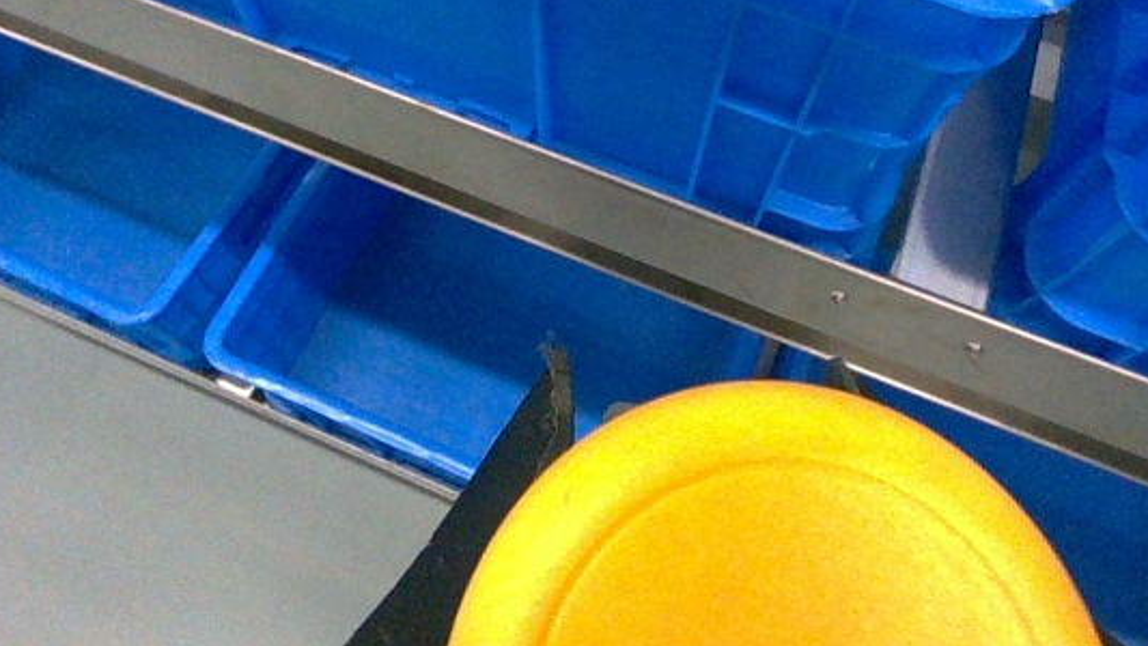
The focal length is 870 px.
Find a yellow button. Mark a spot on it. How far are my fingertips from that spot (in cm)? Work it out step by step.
Where the fingertips would meet: pixel (692, 395), depth: about 10.1 cm
Yellow button: pixel (774, 558), depth: about 6.8 cm
Ahead = object depth - fingertip depth = 6.8 - 10.1 = -3.3 cm
Right of the fingertips: about 0.4 cm
Down from the fingertips: about 0.6 cm
Straight-line distance = sqrt(ahead^2 + right^2 + down^2) = sqrt((-3.3)^2 + 0.4^2 + 0.6^2) = 3.4 cm
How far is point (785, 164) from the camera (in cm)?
30.6
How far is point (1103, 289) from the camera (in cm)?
29.8
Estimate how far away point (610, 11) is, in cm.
26.9
